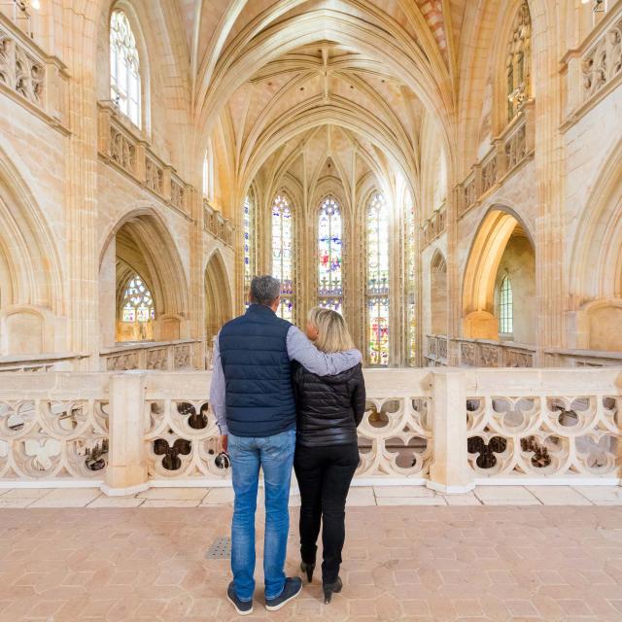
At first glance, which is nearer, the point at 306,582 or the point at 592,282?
the point at 306,582

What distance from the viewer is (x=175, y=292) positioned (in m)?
13.1

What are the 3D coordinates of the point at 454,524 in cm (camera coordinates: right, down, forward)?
(100, 148, 303)

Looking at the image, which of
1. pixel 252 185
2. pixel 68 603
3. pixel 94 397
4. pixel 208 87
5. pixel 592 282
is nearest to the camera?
pixel 68 603

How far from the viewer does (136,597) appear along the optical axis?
89.6 inches

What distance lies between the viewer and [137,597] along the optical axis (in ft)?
7.47

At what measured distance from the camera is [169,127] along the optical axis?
13.1 metres

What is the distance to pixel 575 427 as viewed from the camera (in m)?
3.80

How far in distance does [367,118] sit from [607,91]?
1604cm

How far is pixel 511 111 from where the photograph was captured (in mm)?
10430

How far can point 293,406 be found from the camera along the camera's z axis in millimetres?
2264

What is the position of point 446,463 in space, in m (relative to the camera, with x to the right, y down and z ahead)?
(1.13, 1.26, 3.62)

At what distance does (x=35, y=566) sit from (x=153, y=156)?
1040cm

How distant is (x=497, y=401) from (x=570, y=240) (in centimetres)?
373

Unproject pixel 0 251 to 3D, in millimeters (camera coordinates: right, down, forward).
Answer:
(-4966, -956, 6965)

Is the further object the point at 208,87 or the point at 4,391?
the point at 208,87

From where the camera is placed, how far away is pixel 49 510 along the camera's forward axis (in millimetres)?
3299

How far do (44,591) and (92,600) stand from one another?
30 centimetres

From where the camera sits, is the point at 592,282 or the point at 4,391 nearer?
the point at 4,391

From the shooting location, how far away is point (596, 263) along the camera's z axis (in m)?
6.63

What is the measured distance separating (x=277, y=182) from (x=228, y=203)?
7.72 m

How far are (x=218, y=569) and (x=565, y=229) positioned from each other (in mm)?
7013

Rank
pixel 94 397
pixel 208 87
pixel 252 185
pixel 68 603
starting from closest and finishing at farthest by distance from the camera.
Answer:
pixel 68 603 → pixel 94 397 → pixel 208 87 → pixel 252 185
